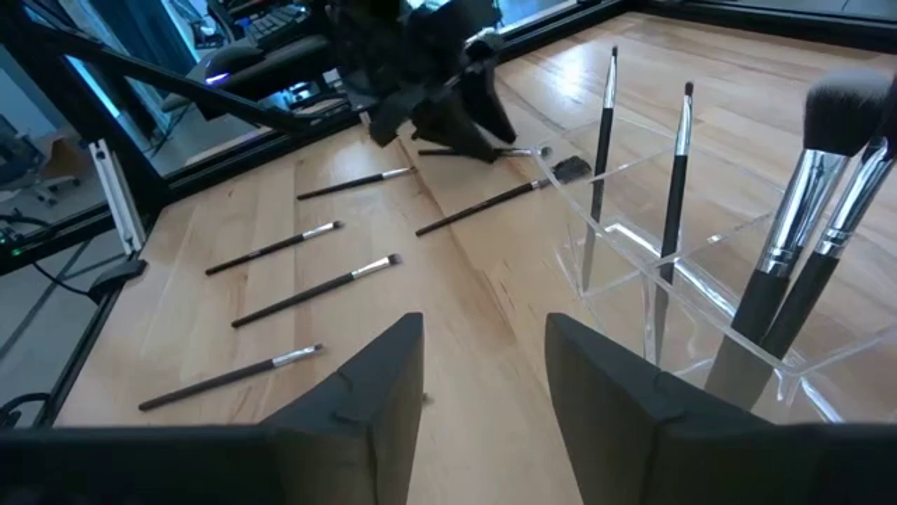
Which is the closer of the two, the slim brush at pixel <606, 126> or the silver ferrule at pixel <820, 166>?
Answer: silver ferrule
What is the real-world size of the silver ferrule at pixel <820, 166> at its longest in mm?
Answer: 46
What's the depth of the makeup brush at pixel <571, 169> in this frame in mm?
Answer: 384
